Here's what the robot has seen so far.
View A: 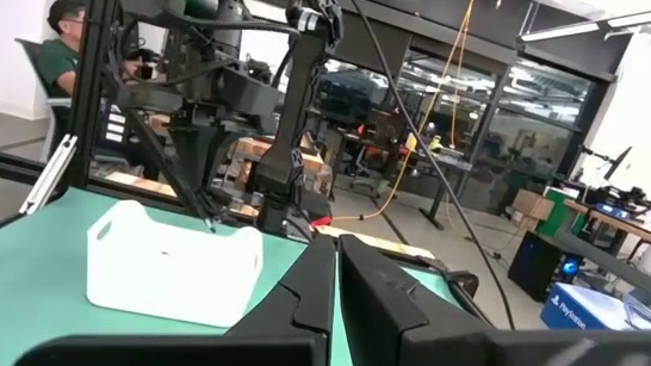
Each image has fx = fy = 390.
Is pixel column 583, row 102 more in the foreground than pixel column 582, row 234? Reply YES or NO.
NO
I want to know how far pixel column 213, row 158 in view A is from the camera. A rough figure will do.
43 centimetres
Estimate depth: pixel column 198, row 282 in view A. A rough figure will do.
41 centimetres
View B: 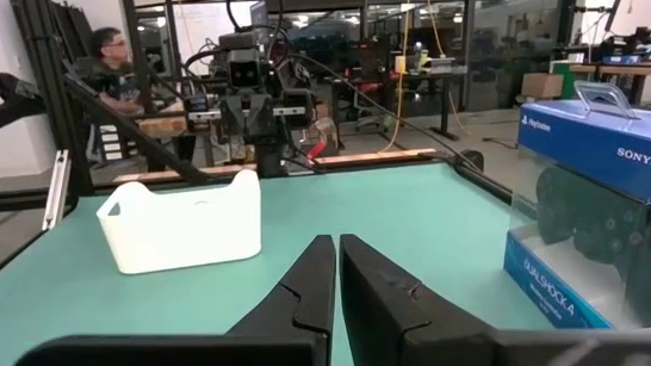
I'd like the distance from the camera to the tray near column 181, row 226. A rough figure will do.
44 centimetres
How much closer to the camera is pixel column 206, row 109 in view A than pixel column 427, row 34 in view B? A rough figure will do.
408 centimetres
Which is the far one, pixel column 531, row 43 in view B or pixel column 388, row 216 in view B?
pixel column 531, row 43 in view B
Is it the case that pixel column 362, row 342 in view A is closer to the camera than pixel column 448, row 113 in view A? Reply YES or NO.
YES
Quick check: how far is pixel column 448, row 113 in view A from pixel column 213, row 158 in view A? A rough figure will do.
446 centimetres
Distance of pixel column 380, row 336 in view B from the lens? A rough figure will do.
7 centimetres
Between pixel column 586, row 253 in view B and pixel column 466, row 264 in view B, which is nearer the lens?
pixel column 586, row 253 in view B
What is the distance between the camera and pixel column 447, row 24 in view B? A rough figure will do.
447 centimetres
